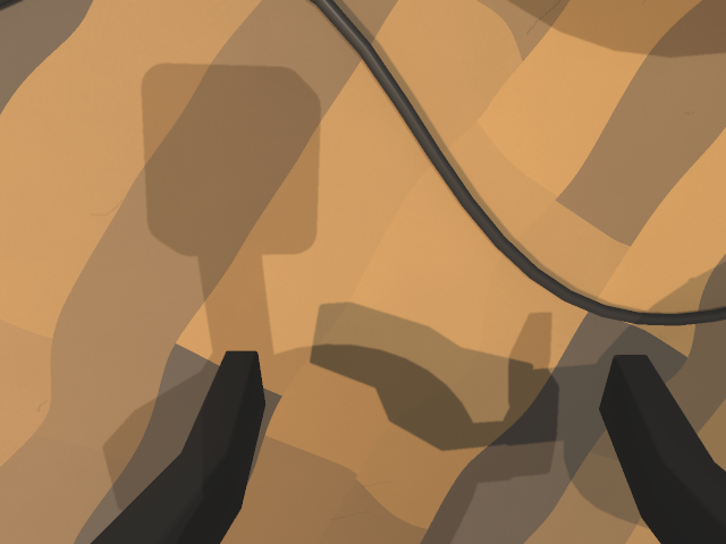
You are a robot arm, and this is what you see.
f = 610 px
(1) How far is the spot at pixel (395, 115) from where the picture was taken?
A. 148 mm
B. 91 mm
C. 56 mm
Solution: A
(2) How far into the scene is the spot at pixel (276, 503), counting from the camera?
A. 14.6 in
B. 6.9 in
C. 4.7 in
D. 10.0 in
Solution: B
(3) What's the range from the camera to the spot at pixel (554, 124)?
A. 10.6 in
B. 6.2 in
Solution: B
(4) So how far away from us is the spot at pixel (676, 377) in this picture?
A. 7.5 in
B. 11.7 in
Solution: A
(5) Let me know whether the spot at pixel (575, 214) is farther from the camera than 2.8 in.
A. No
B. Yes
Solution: B
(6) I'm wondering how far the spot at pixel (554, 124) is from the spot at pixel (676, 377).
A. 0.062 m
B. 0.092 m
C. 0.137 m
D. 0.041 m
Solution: B
